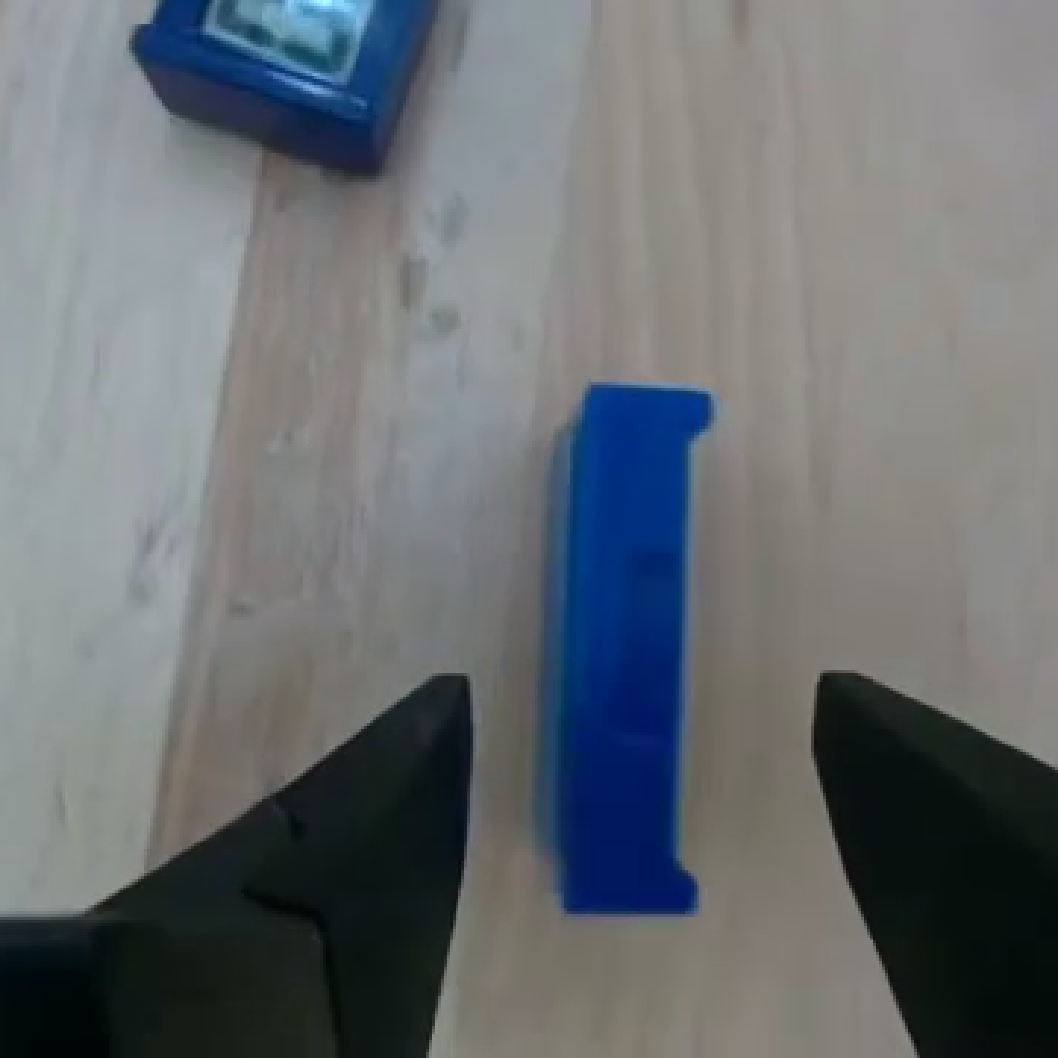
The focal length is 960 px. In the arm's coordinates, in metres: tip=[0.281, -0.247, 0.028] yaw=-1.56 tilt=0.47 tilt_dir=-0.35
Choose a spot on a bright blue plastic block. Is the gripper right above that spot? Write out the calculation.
Bright blue plastic block: pixel (618, 548)
Going straight down, the gripper lands at: (619, 699)
Offset right in the image ≈ 0.000 m
Offset up in the image ≈ 0.019 m
Image right, in the arm's axes = (cos(yaw), sin(yaw)) = (cos(-1.56), sin(-1.56)) = (0.011, -1.000)
Image up, in the arm's axes = (-sin(yaw), cos(yaw)) = (1.000, 0.011)
Move = offset right × image right + offset up × image up = 0.000 × (0.011, -1.000) + 0.019 × (1.000, 0.011) = (0.019, 0.000) m
New position = tip + move = (0.281, -0.247) + (0.019, 0.000) = (0.300, -0.247) m
Distance to move = √(0.019² + 0.000²) = 0.019 m
Lined up (within 0.02 m)? 0.019 < 0.02, so yes
